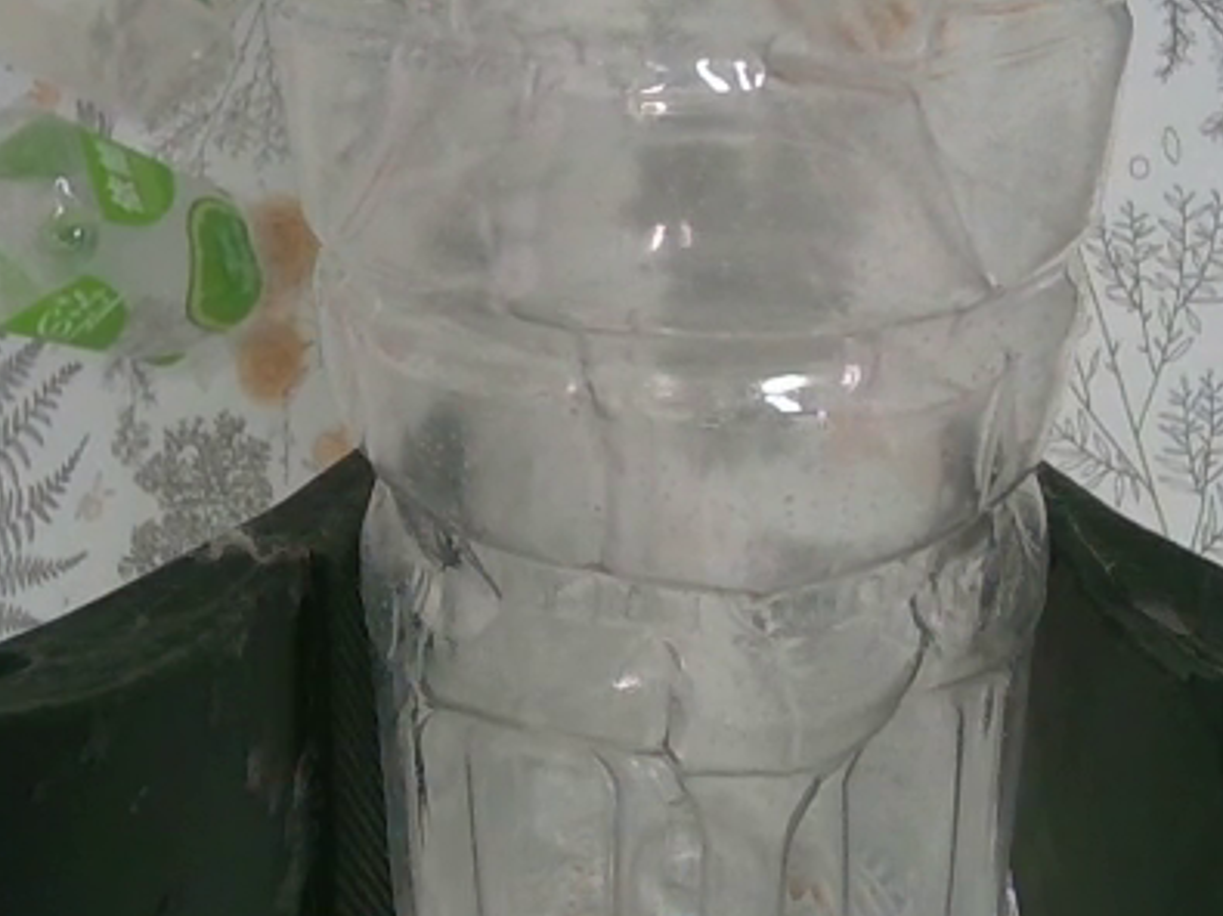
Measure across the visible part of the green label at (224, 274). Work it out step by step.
Real size ~ 4.3 cm
Endpoints: (223, 330), (227, 203)
Size in pixels = sqrt((227 - 223)**2 + (330 - 203)**2) = 127 px
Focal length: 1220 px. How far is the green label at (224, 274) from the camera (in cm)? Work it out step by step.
Depth = focal length * real size / size in pixels = 1220 * 4.3 / 127 = 41.3 cm
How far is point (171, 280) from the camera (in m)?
0.381
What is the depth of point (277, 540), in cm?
10.0
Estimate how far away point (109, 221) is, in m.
0.358
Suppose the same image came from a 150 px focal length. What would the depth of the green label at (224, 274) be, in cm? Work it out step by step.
Depth = focal length * real size / size in pixels = 150 * 4.3 / 127 = 5.1 cm
